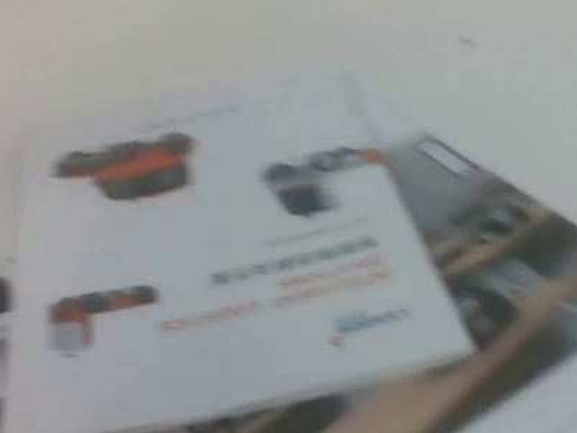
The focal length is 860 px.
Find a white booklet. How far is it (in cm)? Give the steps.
Pixel: (225, 261)
Edge pixels: (15, 293), (408, 217)
Span in the image = sqrt((408 - 15)^2 + (293 - 217)^2) = 400 px
Physical span: about 22.4 cm
Distance from the camera = focal length * physical span / span in the image = 860 * 22.4 / 400 = 48.2 cm
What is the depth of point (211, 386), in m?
0.413
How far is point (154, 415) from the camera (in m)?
0.401
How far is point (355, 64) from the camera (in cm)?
62.2
